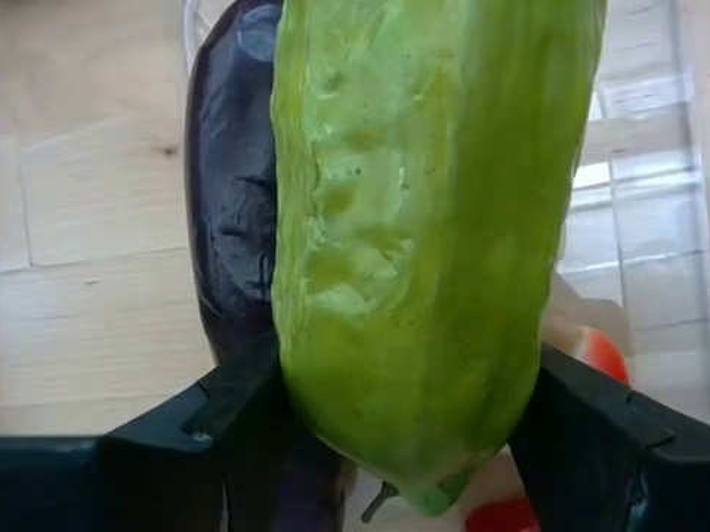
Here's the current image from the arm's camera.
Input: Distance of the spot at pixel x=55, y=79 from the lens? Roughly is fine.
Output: About 162 mm.
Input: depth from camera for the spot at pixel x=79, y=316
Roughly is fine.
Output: Somewhere near 161 mm.
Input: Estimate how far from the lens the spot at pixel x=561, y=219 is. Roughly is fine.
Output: Somewhere near 71 mm.
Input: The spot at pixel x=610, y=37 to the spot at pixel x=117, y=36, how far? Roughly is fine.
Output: Best guess: 155 mm.
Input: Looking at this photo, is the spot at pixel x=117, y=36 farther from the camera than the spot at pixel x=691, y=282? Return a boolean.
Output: true
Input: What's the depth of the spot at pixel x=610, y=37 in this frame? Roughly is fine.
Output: I'd say 139 mm.
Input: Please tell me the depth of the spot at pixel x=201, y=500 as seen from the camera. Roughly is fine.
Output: Looks like 56 mm.
